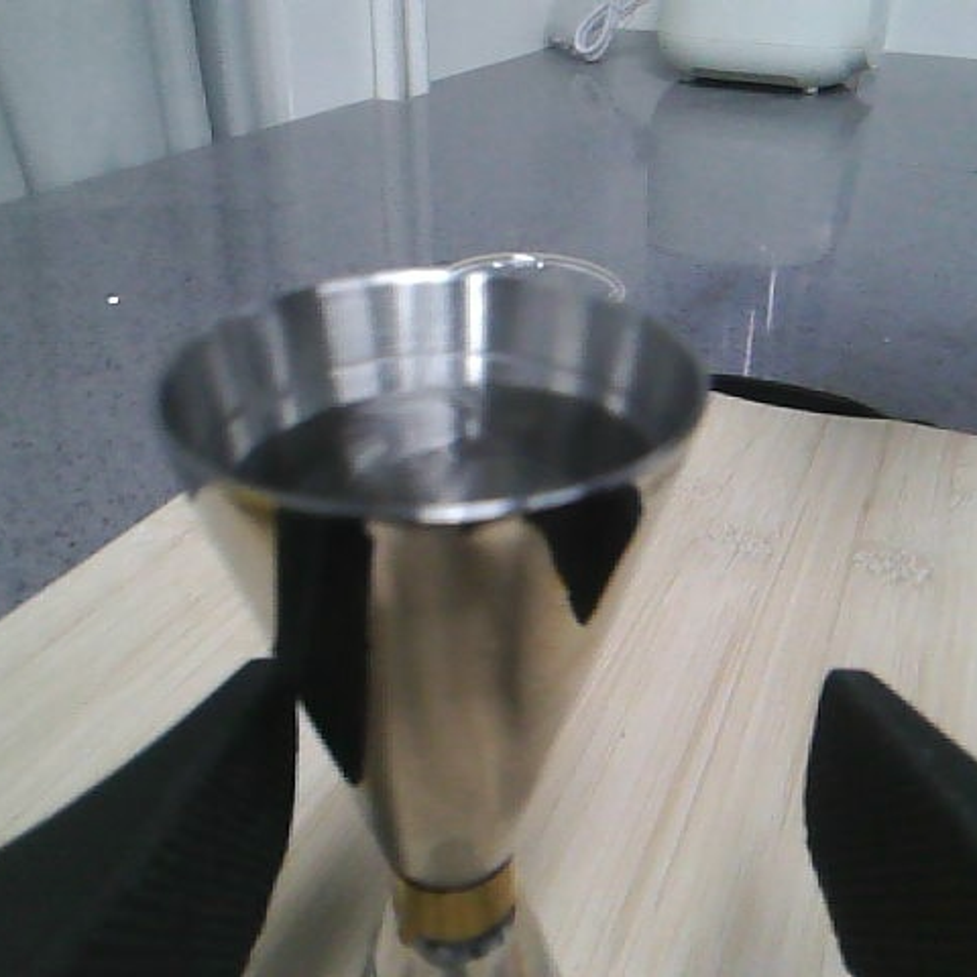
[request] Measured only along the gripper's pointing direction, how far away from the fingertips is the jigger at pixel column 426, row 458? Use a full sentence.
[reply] The fingertips would draw even with the jigger at pixel column 426, row 458 after a forward move of 1.0 centimeters.
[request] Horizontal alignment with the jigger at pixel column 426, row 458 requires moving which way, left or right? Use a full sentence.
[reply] For alignment with the jigger at pixel column 426, row 458, the direction of travel is left.
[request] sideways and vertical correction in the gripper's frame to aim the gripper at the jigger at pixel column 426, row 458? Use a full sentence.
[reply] The gripper should go 1.5 centimeters to the left and 3.0 centimeters up.
